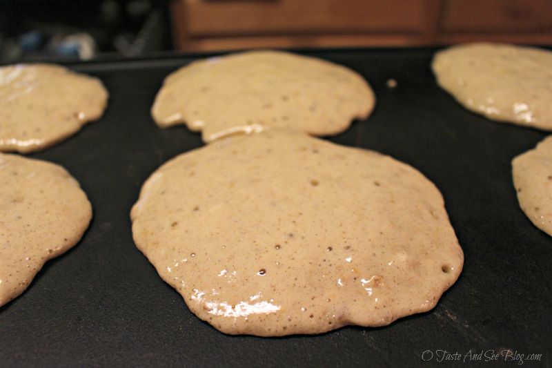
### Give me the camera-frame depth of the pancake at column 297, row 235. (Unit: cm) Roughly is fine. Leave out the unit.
25

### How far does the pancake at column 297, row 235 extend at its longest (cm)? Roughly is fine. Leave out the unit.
12

